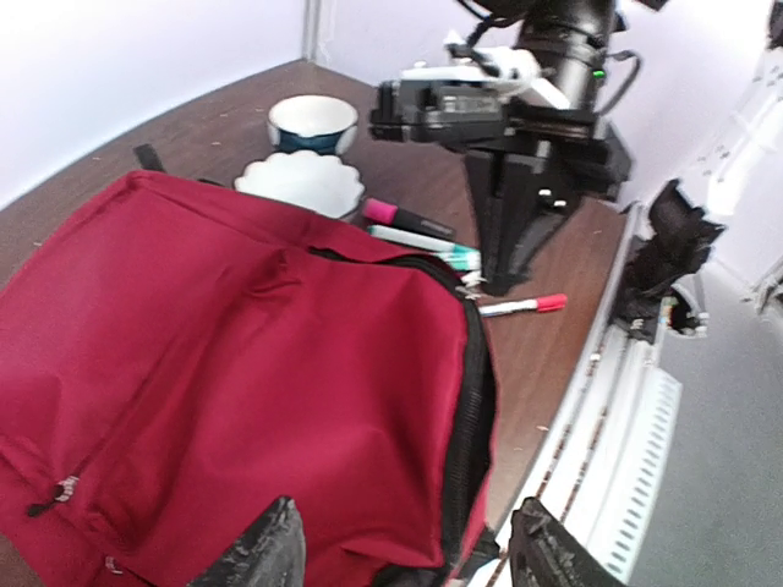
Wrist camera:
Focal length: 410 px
With respect to the red cap located at (382, 213), the fingertips show up on the right side of the frame.
Best lateral move for the gripper to clear the white scalloped dish located at (311, 180): right.
